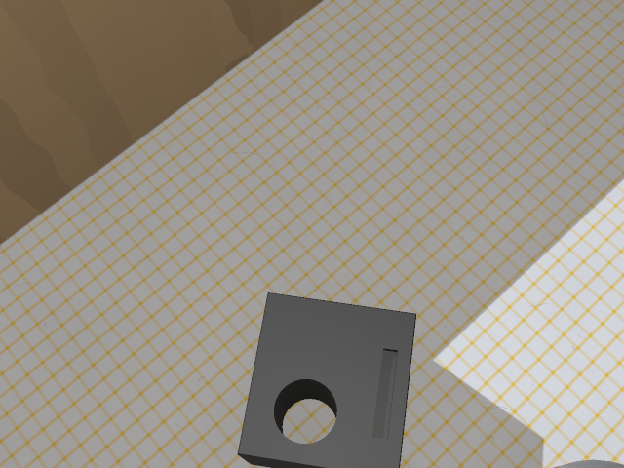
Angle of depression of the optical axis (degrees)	68
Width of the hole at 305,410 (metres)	0.03
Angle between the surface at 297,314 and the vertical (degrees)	90
